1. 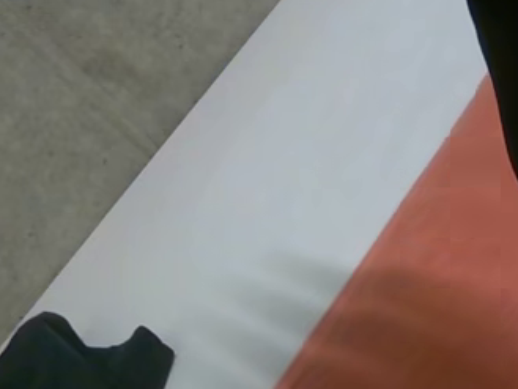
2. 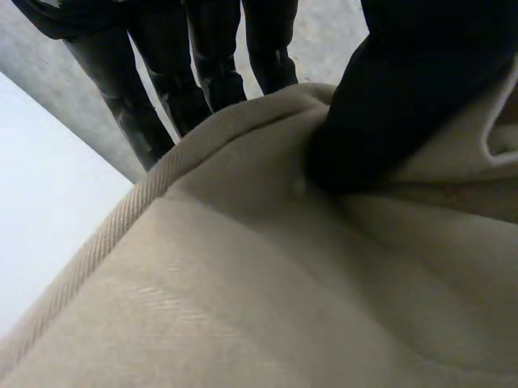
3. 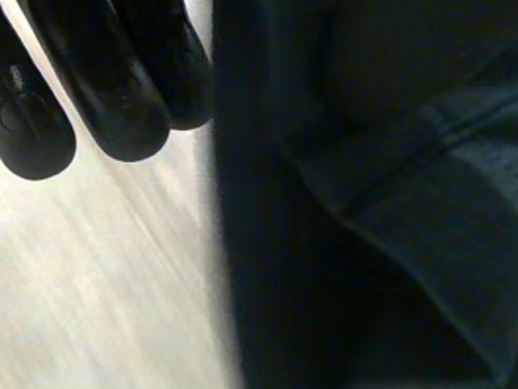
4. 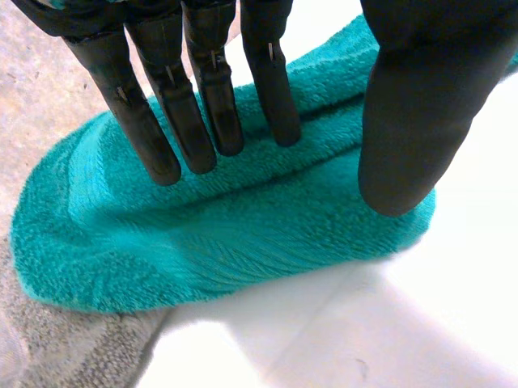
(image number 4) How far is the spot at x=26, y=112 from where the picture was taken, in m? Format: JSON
{"estimate_m": 0.494}

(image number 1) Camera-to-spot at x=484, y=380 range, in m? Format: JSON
{"estimate_m": 0.228}

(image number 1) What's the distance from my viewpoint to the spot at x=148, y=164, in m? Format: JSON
{"estimate_m": 0.679}

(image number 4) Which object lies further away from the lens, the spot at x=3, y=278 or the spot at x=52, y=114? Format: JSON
{"estimate": "spot at x=52, y=114"}

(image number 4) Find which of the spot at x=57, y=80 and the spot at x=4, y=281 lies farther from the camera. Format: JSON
{"estimate": "spot at x=57, y=80"}

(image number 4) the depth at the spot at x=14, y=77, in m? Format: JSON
{"estimate_m": 0.475}

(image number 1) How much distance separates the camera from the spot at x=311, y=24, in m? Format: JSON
{"estimate_m": 0.601}

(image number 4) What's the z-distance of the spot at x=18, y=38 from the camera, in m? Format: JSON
{"estimate_m": 0.465}

